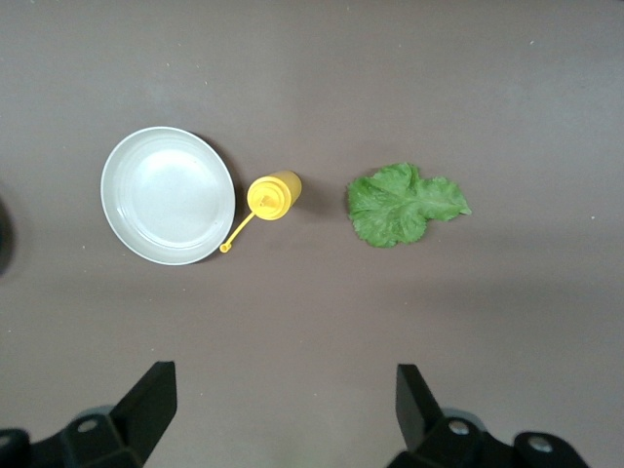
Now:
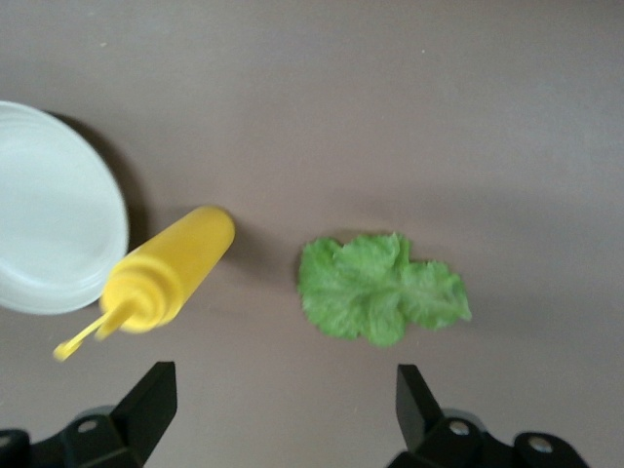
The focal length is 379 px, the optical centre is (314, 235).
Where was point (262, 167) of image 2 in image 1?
[313, 138]
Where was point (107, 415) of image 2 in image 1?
on the gripper
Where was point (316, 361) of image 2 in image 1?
[371, 268]
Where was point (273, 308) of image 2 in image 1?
[335, 234]
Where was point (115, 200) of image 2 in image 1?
[223, 177]
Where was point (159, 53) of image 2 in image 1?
[240, 81]
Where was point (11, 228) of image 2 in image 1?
[156, 213]
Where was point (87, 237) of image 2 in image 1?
[205, 208]
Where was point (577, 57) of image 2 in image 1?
[494, 28]
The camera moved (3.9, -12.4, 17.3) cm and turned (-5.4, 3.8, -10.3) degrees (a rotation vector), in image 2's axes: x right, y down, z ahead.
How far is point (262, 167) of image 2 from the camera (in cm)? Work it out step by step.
Match in image 1: (313, 138)
Lens distortion: small
Corrected for the turn = (313, 138) rotated by (5.4, -3.8, 10.3) degrees = (309, 98)
Shift in y = 98 - 167 = -69 px
Pixels from centre = 98 - 235 = -137 px
Depth = (focal length * move down - pixels from centre * move ahead) / shift = (379 * (-12.4) - (-137) * 17.3) / (-69) = (-4699.6 - (-2370.1)) / (-69) = -2329.5 / (-69) = 33.8 cm
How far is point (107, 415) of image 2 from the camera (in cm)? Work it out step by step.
Match in image 1: it moves with the camera, so can't triangulate
Depth by eye ~ 11.1 cm
